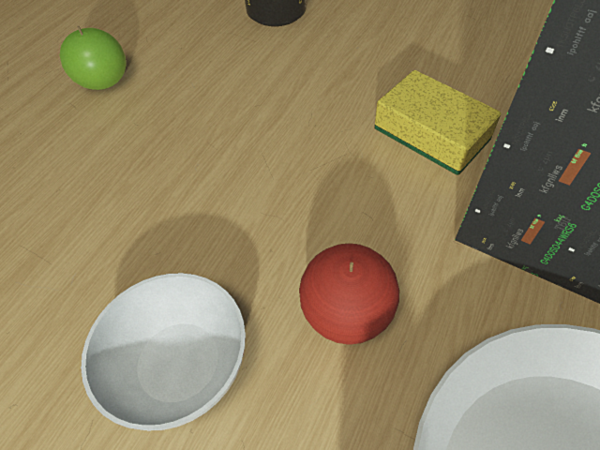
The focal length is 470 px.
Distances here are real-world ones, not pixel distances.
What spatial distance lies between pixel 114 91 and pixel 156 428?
0.428 metres

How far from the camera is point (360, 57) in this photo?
0.613 metres

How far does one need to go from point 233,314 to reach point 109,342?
101mm

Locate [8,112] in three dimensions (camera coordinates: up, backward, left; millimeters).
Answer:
(135, -579, 348)

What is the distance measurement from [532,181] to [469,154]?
135 millimetres

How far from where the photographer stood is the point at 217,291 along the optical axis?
38.3 centimetres

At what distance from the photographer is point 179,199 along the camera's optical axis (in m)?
0.491

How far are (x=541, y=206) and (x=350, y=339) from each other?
181mm

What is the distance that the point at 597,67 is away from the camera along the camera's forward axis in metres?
0.262

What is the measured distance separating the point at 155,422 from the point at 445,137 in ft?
1.197

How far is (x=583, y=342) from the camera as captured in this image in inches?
13.71

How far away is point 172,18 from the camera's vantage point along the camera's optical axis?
2.233ft

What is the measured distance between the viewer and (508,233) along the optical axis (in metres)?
0.400

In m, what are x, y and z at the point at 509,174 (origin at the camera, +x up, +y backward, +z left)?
(0.038, -0.352, -0.160)

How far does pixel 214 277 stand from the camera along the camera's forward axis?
0.437 m

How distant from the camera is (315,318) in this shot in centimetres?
35.5

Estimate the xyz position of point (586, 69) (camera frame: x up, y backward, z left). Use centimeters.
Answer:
(9.0, -26.6, -16.6)
